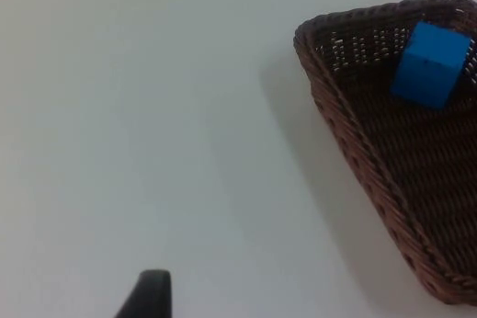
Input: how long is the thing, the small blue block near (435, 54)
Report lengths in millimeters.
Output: Best guess, 68 mm.
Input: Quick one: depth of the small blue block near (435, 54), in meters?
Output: The small blue block near (435, 54) sits about 0.491 m away.
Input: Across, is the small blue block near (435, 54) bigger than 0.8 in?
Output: Yes
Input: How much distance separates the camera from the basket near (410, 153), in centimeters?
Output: Maybe 49.3 cm.
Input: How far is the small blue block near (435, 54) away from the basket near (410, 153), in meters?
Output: roughly 0.088 m
